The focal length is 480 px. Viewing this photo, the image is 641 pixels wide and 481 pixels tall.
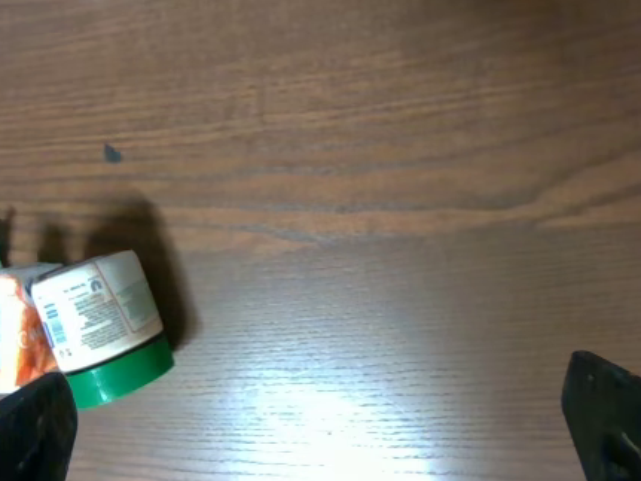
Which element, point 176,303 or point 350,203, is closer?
point 350,203

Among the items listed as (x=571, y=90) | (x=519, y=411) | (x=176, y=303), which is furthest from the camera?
(x=176, y=303)

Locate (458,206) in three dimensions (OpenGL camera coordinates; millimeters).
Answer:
(87, 22, -308)

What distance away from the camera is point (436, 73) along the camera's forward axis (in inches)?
11.92

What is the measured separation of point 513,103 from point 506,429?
207 mm

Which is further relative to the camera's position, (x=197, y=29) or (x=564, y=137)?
(x=197, y=29)

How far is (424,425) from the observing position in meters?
0.323

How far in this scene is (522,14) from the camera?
0.293 meters

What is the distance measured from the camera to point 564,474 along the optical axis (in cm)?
31.4

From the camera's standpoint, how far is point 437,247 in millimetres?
312

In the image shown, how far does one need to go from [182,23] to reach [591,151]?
0.276 m

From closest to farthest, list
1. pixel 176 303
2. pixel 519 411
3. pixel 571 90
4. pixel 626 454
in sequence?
pixel 626 454 → pixel 571 90 → pixel 519 411 → pixel 176 303

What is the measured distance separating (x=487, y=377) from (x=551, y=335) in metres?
0.048

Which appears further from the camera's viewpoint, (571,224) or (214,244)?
(214,244)

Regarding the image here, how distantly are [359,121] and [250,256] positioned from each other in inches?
4.54

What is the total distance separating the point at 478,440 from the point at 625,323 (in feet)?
0.383

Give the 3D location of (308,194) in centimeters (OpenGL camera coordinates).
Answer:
(-0.8, 3.1, -32.0)

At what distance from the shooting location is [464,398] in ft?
1.043

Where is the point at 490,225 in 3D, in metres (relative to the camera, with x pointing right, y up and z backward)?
(0.106, 0.010, -0.307)

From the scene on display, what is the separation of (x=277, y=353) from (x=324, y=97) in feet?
0.573

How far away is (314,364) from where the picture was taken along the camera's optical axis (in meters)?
0.329

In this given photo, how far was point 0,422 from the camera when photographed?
2.91 inches

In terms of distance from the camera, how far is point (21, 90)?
341 mm
